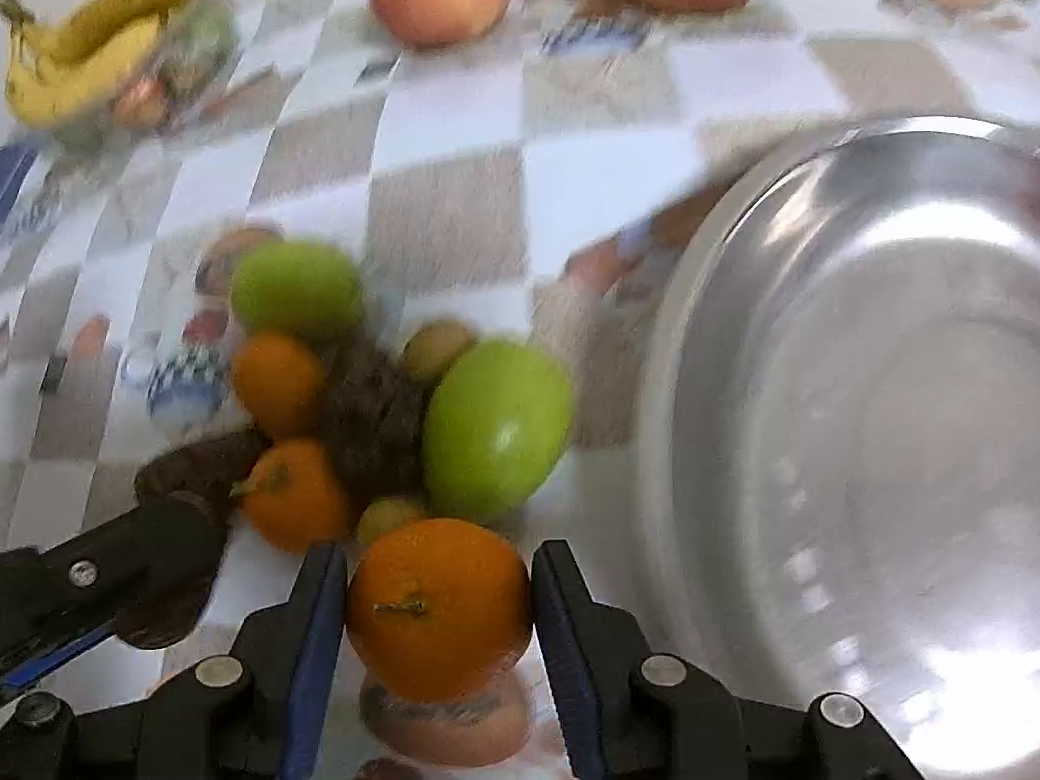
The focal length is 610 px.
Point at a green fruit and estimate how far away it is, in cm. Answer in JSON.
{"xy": [498, 419], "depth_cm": 15.0}
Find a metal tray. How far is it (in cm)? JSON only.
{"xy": [935, 478], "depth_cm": 12.7}
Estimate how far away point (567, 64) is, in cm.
23.0
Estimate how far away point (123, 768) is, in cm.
6.0
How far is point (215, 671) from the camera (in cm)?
7.4
